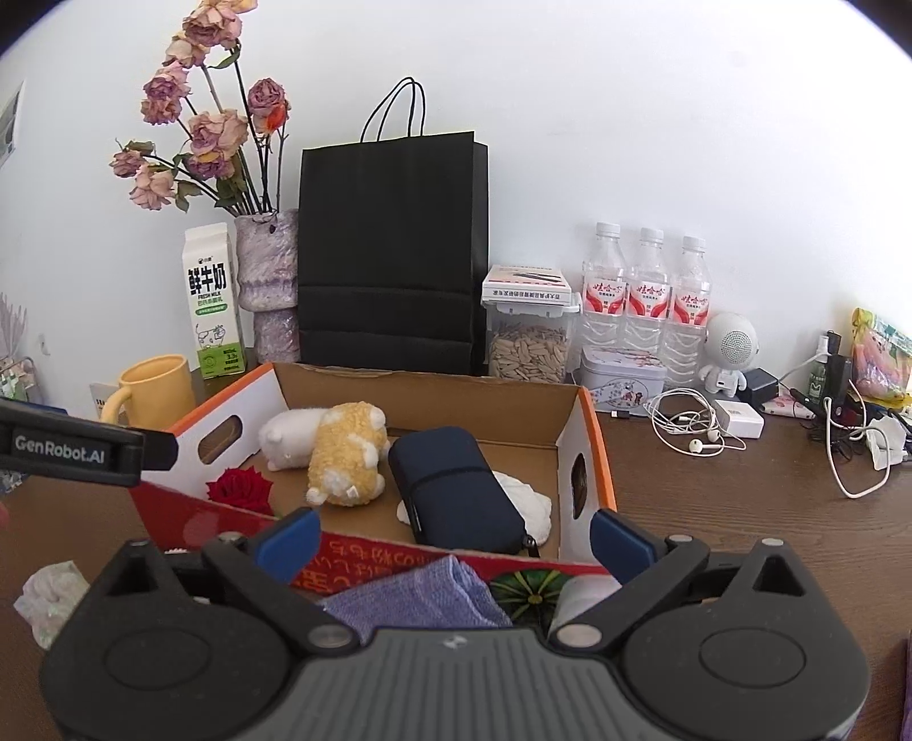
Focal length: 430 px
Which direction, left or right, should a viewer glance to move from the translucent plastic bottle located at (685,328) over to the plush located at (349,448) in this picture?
left
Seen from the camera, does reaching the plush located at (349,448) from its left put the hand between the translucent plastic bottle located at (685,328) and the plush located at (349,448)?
no
